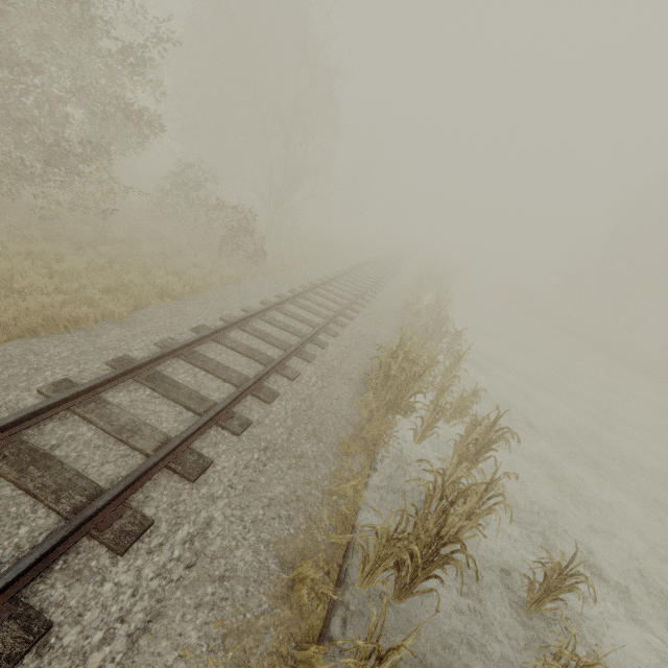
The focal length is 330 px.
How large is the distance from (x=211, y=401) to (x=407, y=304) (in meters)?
11.2

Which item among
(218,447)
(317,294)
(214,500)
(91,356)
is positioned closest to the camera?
(214,500)

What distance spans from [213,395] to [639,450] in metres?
15.5

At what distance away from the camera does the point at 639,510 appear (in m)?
8.71

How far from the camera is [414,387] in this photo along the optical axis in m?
7.92

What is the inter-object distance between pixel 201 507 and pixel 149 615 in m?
1.02

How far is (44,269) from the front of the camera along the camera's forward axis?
802 cm

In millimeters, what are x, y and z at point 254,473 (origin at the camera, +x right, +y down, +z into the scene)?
(-1101, 1921, 4605)

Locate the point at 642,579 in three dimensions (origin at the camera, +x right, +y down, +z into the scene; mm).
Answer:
(5984, 4769, 6480)

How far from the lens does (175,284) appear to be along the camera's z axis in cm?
944

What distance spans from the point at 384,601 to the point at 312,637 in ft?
4.58

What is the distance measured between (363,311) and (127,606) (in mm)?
10719

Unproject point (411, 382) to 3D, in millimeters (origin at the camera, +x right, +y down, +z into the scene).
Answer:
(1841, 1149, 7906)

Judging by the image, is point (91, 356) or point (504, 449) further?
point (504, 449)

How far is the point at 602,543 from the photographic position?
7.02m

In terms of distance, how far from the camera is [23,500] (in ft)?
10.7

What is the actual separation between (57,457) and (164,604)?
6.62 ft

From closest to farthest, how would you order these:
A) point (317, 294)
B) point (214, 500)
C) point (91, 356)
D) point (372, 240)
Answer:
point (214, 500)
point (91, 356)
point (317, 294)
point (372, 240)

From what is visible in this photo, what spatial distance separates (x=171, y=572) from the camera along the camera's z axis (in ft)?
10.6

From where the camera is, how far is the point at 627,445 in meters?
12.6

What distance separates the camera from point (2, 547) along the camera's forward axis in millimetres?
2891

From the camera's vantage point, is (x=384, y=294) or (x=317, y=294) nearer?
(x=317, y=294)

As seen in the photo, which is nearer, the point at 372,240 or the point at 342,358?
the point at 342,358
